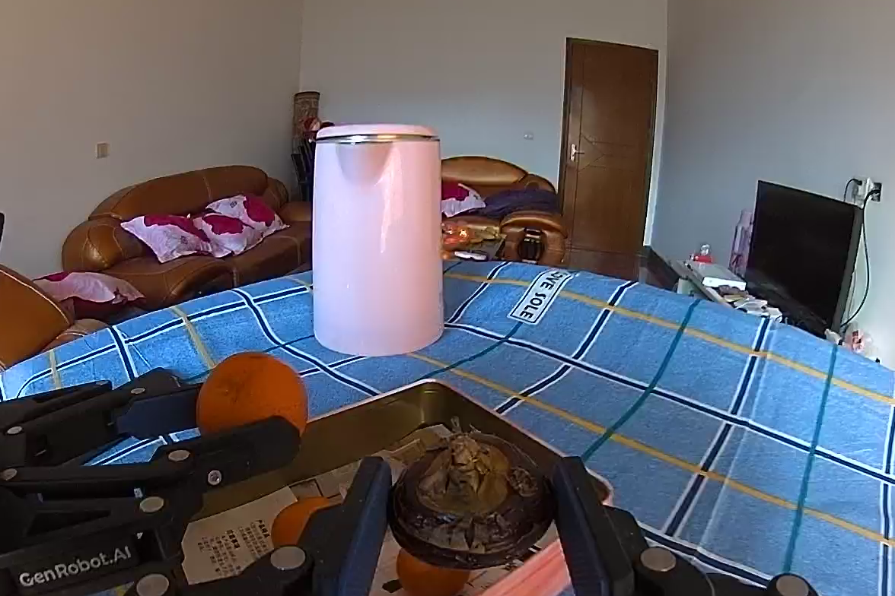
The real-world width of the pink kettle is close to 123 mm.
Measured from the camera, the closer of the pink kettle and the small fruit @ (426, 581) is the small fruit.
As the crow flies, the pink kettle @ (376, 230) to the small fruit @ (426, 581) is 303 mm.
